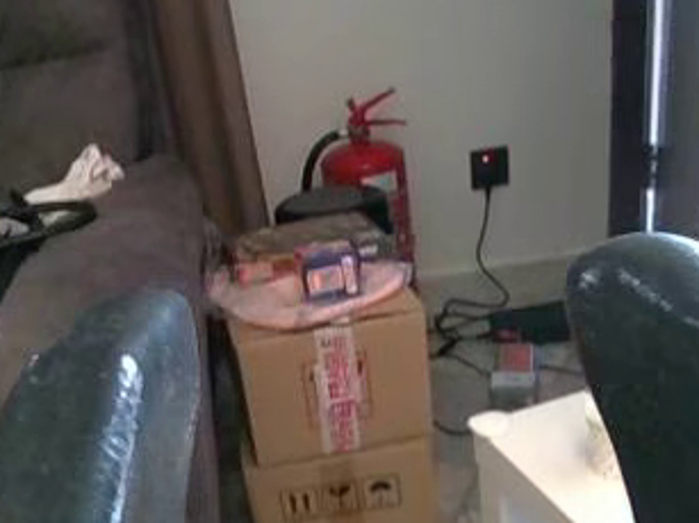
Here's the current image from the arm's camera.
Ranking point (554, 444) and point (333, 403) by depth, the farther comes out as point (333, 403).
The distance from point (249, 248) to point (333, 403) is 25.1 centimetres.
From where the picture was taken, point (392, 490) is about 110.8 centimetres away.
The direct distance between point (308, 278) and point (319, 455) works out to 21.5 centimetres.
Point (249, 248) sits 119.2 centimetres from the camera.
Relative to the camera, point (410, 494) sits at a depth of 111.4 centimetres.
